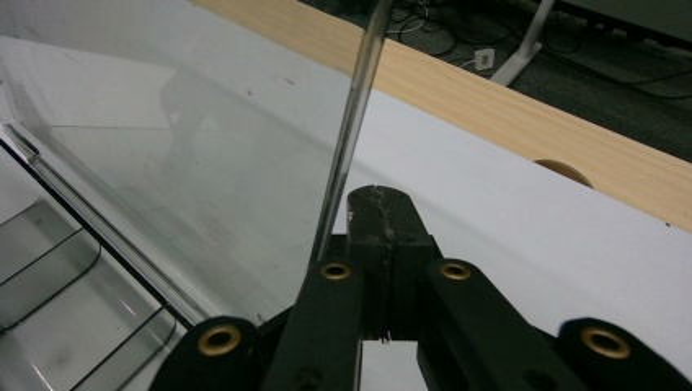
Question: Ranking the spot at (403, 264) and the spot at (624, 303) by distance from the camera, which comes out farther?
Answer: the spot at (624, 303)

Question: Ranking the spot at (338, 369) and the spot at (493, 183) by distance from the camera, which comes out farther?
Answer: the spot at (493, 183)

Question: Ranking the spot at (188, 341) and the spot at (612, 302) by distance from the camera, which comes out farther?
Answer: the spot at (612, 302)

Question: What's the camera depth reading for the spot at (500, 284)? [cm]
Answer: 17.6 cm

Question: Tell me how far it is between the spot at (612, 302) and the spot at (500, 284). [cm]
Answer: 5.4 cm

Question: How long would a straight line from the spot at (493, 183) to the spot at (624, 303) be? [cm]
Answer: 8.7 cm

